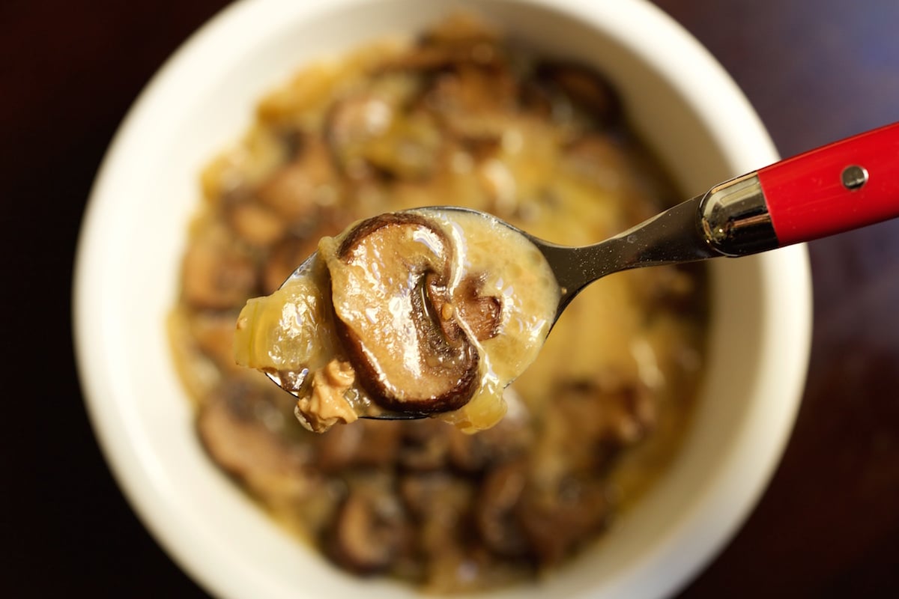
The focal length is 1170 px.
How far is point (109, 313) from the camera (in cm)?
26.0
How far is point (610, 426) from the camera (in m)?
0.280
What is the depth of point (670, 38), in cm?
26.4
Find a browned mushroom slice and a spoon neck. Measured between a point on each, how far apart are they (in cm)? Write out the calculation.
Browned mushroom slice: at (401, 314), depth ≈ 21.4 cm
Spoon neck: at (631, 250), depth ≈ 21.6 cm
Gap across the image ≈ 4.4 cm
Depth gap = 21.6 − 21.4 = 0.2 cm
Distance = √(gap across the image² + depth gap²) = √(4.4² + 0.2²) = 4.4 cm
